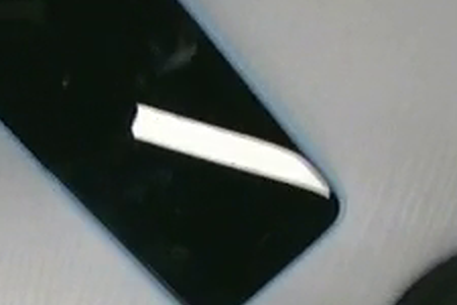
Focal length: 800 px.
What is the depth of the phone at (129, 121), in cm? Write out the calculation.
Actual size ≈ 7.0 cm
Endpoints: (65, 184), (214, 41)
Size in the image = sqrt((214 - 65)^2 + (184 - 41)^2) = 207 px
Distance = focal length * actual size / size in the image = 800 * 7.0 / 207 = 27.1 cm
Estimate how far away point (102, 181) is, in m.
0.278
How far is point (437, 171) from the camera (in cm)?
30.3
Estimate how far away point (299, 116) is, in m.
0.286
